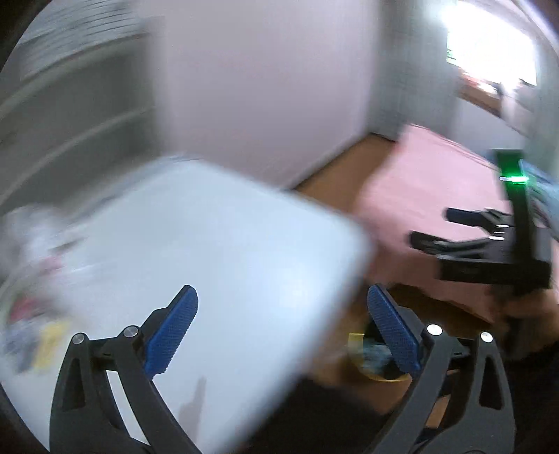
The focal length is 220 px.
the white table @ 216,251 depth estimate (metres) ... 0.218
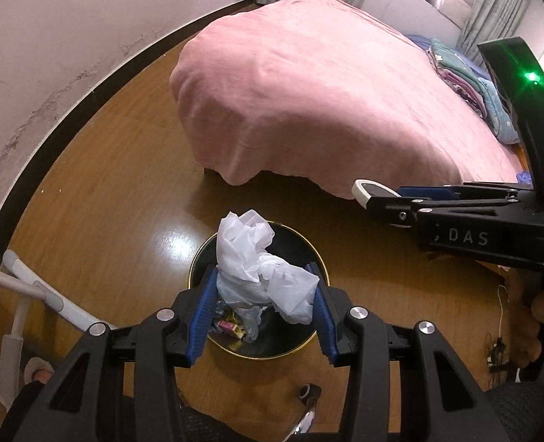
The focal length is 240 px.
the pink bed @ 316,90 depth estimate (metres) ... 0.350
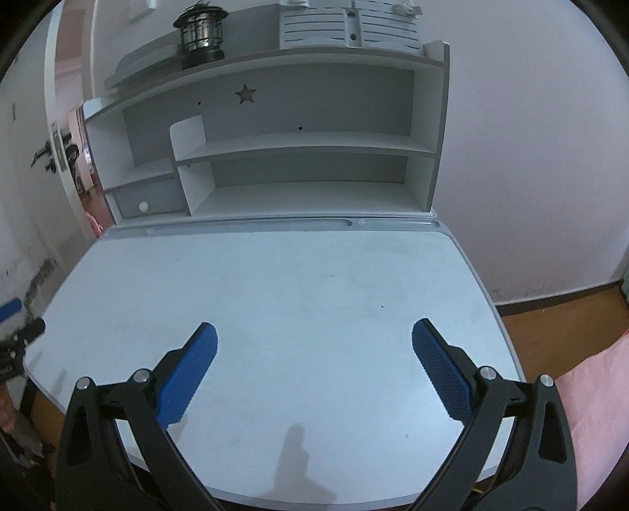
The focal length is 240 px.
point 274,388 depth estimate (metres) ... 0.197
